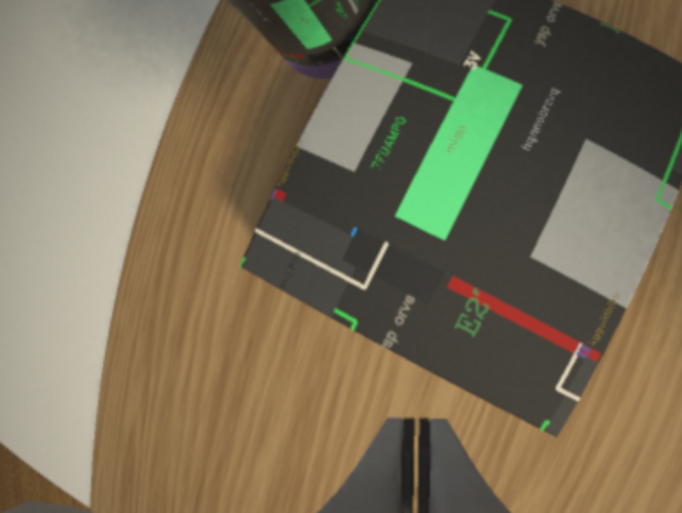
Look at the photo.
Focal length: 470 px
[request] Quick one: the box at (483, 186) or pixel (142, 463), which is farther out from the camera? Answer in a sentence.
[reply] Pixel (142, 463) is further away.
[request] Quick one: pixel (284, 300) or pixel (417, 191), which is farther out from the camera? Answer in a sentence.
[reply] Pixel (284, 300) is further away.
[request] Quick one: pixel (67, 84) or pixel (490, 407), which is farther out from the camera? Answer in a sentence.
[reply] Pixel (67, 84) is further away.
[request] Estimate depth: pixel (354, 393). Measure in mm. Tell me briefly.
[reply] Somewhere near 205 mm.
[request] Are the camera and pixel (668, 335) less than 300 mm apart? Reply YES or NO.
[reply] YES.
